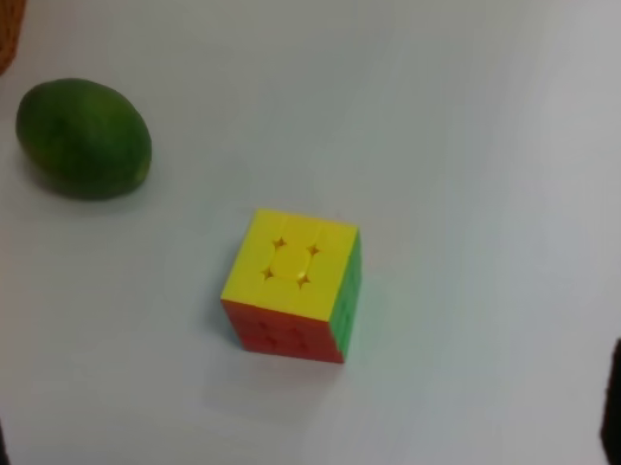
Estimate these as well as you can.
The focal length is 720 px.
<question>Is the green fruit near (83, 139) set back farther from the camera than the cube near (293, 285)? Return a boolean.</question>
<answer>True</answer>
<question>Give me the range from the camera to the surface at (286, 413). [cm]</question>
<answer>It's 35.5 centimetres away.</answer>
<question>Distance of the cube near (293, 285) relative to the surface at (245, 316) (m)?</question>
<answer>Just about 0.028 metres.</answer>
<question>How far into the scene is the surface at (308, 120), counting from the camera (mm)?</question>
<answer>I'd say 457 millimetres.</answer>
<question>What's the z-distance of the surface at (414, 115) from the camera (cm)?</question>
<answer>Approximately 45.3 centimetres.</answer>
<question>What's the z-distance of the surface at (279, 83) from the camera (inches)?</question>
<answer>Estimated at 18.8 inches.</answer>
